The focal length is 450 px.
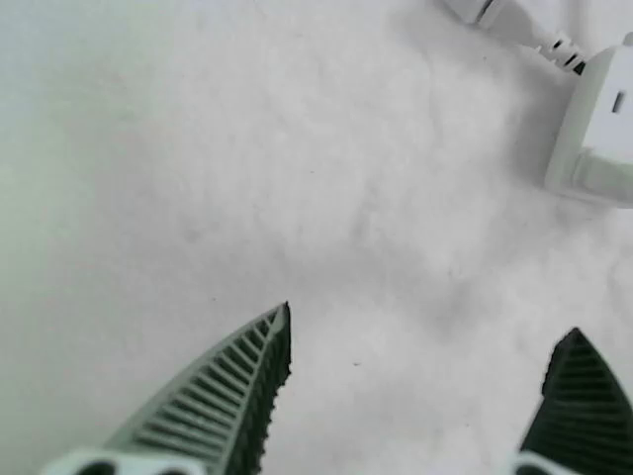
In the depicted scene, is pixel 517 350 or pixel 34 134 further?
pixel 34 134

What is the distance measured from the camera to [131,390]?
0.575ft

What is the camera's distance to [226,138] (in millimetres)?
182

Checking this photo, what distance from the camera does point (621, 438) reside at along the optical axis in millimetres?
84

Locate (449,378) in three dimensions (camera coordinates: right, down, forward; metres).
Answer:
(0.048, 0.050, 0.162)

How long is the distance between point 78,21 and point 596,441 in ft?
0.769

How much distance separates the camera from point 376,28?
17.9cm

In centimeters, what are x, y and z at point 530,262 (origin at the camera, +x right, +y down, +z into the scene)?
(7.8, 0.9, 16.3)

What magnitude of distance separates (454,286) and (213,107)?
11.9 centimetres

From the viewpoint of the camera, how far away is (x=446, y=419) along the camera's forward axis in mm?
161

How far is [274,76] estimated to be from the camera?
0.182 meters

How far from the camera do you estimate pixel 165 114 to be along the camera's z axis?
0.186 m

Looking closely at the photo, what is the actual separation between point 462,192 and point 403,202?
0.88 inches

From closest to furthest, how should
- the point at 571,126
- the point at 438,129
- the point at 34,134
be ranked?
1. the point at 571,126
2. the point at 438,129
3. the point at 34,134

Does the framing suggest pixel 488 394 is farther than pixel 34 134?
No

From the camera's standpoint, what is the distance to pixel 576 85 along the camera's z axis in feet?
0.550

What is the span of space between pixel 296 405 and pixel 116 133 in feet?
0.434

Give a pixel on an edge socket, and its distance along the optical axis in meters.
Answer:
(598,130), 0.143 meters
